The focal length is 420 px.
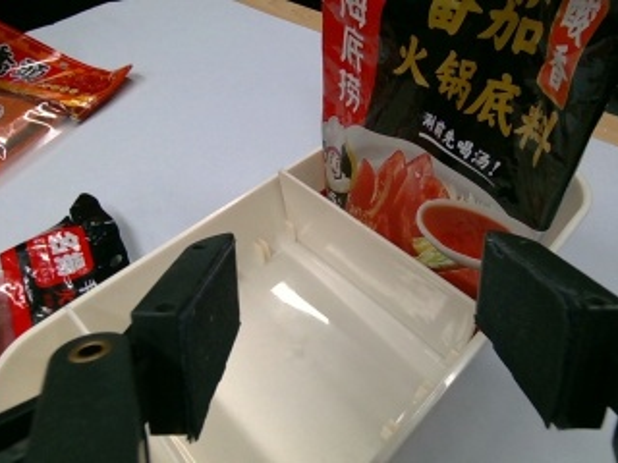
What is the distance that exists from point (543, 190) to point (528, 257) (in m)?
0.06

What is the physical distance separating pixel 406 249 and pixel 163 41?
1.380 ft

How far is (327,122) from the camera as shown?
22.9 centimetres

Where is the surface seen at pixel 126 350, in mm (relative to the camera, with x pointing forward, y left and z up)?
(65, 28, -18)

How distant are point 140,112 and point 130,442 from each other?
0.39 m

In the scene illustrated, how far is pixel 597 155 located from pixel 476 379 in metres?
0.22

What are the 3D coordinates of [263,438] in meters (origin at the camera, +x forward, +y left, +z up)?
(0.195, 0.021, -0.096)

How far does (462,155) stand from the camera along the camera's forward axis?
0.505 feet

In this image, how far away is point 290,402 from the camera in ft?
0.67

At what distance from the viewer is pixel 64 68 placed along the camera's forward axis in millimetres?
424

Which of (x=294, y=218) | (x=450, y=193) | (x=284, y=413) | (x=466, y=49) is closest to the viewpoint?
(x=466, y=49)

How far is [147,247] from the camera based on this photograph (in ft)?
0.92

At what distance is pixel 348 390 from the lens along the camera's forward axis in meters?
0.21

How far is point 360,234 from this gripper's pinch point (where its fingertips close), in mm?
92

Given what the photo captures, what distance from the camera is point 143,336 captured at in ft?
0.22

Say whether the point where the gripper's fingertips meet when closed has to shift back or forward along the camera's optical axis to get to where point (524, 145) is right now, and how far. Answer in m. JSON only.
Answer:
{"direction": "forward", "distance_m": 0.021}

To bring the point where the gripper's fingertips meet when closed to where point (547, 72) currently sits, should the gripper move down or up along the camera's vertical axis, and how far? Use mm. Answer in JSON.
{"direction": "up", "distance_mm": 52}

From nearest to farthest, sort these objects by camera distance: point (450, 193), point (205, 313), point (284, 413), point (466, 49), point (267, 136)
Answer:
1. point (205, 313)
2. point (466, 49)
3. point (450, 193)
4. point (284, 413)
5. point (267, 136)

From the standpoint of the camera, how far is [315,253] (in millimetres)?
255

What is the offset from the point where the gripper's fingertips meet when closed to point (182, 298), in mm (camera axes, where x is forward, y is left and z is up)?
(-40, 34, -5)

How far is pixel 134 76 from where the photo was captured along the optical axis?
1.414 ft

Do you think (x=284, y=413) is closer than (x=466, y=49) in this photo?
No

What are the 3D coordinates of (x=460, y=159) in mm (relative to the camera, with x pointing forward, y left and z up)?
(155, -57, 27)

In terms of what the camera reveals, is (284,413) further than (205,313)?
Yes

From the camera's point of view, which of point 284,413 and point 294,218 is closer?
point 284,413

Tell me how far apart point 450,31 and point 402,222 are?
8.0 cm

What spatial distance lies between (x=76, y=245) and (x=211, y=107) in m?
0.18
